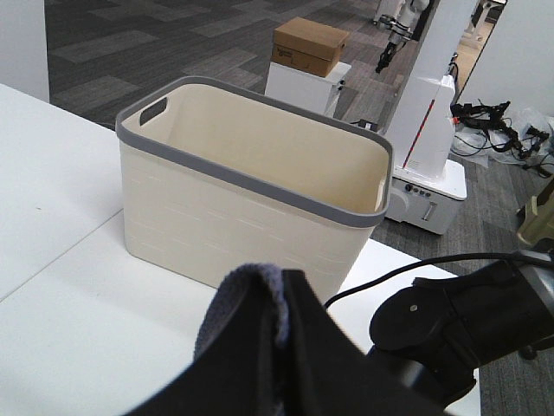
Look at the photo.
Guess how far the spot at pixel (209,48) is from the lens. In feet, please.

13 feet.

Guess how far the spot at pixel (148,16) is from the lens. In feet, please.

14 feet.

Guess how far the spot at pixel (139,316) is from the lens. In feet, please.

2 feet.

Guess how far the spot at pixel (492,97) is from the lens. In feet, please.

12 feet.

